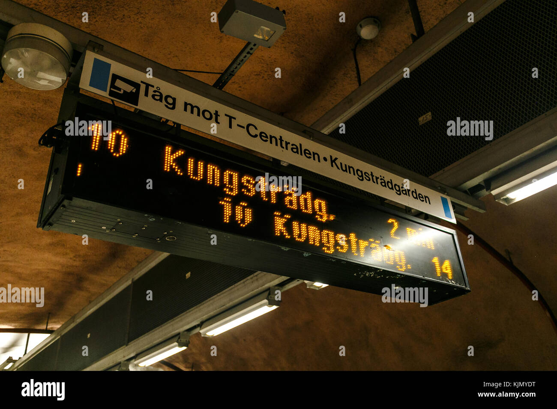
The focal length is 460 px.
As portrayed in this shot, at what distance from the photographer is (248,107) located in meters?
2.96

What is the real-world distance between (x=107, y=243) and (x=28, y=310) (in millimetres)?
3969

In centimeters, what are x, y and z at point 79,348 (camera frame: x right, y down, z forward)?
(-363, 263, 834)

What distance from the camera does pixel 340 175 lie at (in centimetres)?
298

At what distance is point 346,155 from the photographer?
10.2 feet

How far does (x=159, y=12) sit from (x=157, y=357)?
15.9 ft

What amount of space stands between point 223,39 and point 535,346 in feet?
21.2

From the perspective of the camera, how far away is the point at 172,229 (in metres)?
2.34

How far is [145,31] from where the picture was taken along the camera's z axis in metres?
4.16

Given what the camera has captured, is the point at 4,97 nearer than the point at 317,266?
No

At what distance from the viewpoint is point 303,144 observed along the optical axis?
291 cm

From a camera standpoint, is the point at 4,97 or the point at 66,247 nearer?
the point at 4,97

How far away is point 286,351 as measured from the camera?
9.97m

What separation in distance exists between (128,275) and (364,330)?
14.6ft

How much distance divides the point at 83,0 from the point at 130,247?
14.4 feet

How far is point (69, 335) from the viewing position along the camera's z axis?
9.00 meters

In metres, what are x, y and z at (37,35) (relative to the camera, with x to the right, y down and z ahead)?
(-1.15, -0.81, 2.19)

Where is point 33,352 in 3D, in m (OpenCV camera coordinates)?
(-5.41, 3.28, 10.12)

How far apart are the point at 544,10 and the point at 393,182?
5.50 feet

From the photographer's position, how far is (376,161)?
3.45 meters
